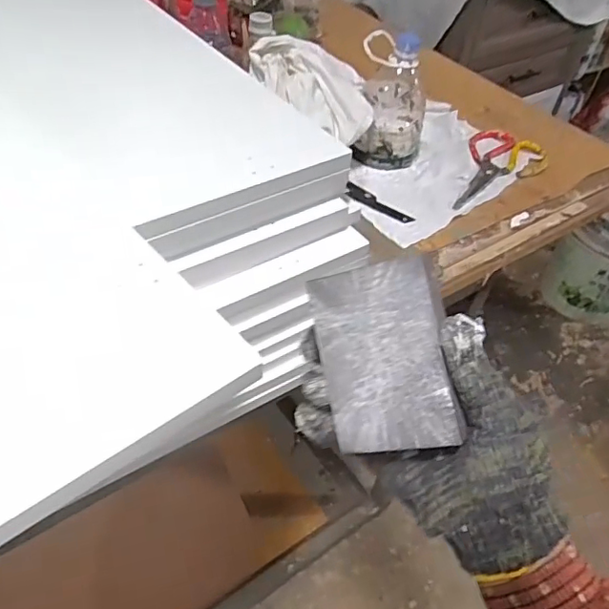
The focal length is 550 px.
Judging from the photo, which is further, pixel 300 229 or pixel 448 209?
pixel 448 209

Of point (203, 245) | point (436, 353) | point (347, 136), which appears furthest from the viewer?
point (347, 136)

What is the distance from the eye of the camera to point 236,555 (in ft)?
3.81

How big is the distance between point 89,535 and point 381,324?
0.98 metres

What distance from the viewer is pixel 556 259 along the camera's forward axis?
5.561 ft

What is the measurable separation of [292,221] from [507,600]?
0.31 m

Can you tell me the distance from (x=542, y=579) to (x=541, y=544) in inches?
0.69

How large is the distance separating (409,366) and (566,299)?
1.66 meters

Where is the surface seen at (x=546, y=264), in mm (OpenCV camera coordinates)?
(775, -127, 1773)

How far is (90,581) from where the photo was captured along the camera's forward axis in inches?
40.87

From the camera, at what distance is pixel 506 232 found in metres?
0.72

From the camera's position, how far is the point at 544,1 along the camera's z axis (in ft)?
5.18

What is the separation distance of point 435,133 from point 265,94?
426 millimetres

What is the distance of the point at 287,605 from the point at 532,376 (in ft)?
2.98

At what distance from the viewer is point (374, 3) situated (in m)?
1.63

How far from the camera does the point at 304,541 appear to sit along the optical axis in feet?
3.92

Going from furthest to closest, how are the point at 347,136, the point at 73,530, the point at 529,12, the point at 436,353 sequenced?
the point at 529,12 > the point at 73,530 > the point at 347,136 > the point at 436,353

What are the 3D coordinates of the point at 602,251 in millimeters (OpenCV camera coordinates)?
(832, -148, 1544)

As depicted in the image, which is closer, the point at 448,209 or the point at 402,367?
the point at 402,367

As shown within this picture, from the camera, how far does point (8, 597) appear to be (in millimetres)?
947

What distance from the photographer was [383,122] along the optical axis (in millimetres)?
746

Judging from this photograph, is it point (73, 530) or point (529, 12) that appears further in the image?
point (529, 12)

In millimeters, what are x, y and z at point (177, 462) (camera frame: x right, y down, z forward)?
(-265, 328, 1150)
